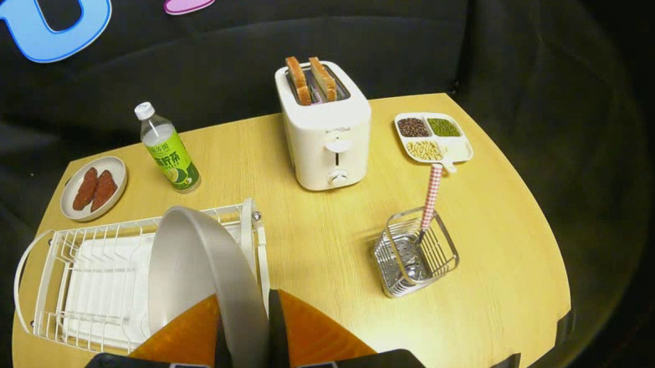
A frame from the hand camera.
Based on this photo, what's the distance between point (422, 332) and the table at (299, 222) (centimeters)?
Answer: They're about 28.0 centimeters apart.
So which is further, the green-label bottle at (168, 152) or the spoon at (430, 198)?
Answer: The more distant is the green-label bottle.
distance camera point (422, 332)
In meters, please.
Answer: Roughly 0.312 meters.
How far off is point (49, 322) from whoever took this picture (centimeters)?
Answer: It's roughly 24.2 centimeters from the lens.
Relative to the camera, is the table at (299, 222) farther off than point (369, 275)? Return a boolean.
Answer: True
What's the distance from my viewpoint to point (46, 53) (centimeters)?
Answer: Point (46, 53) sits about 30.4 centimeters away.
